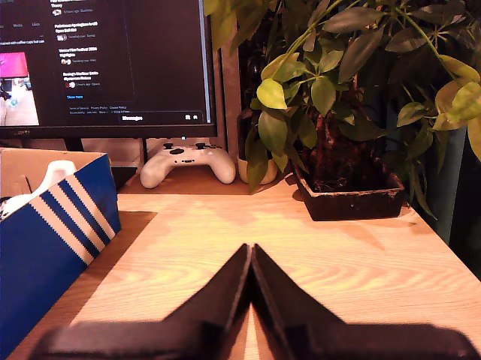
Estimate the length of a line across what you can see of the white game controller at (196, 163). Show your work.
Real size: about 14.7 cm
Edge pixels: (143, 166), (232, 161)
Apparent size = sqrt((232 - 143)^2 + (166 - 161)^2) = 89 px
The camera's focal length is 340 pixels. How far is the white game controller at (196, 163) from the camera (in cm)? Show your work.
Depth = focal length * real size / apparent size = 340 * 14.7 / 89 = 56.2 cm
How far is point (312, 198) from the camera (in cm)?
43.1
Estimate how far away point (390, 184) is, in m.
0.457
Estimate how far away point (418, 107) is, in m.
0.370
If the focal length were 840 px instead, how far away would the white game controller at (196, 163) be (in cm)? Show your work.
Depth = focal length * real size / apparent size = 840 * 14.7 / 89 = 138.7 cm
